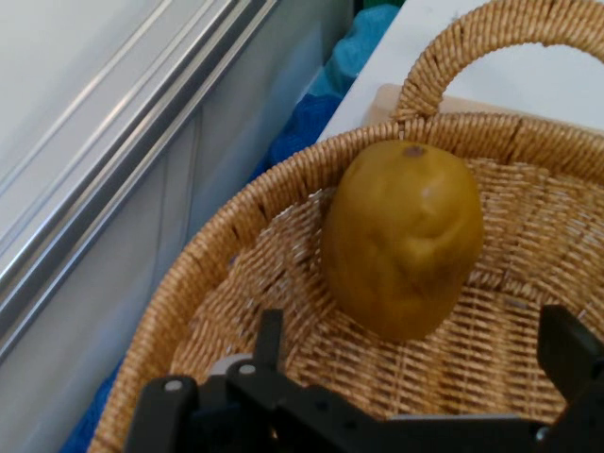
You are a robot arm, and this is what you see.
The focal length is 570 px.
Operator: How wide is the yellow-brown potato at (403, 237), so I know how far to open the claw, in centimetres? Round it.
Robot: The yellow-brown potato at (403, 237): about 6 centimetres.
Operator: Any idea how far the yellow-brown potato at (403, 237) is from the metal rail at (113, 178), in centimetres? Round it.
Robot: Close to 25 centimetres.
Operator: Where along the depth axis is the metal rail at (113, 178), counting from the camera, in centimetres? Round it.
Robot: It's about 39 centimetres away.
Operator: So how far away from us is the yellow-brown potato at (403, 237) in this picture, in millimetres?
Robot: Roughly 210 millimetres from the viewpoint.
